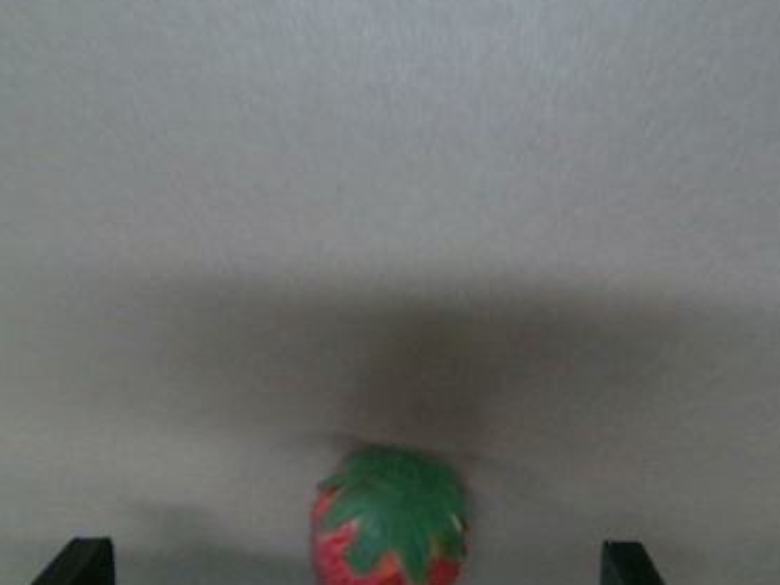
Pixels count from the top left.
The left/right displacement of the strawberry relative to the tool tip is 0.6 cm to the right.
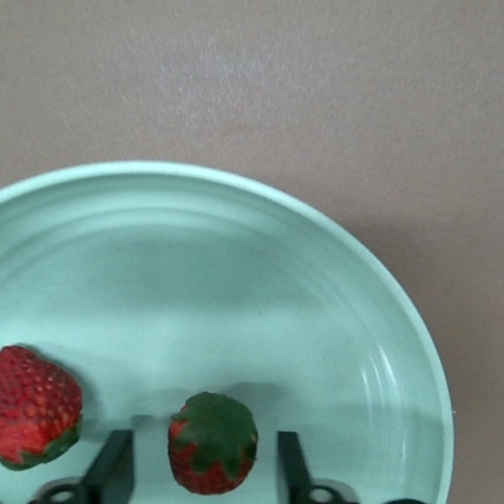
The left/right displacement of the strawberry @ <28, 416> relative to the tool tip is 5.1 cm to the left.
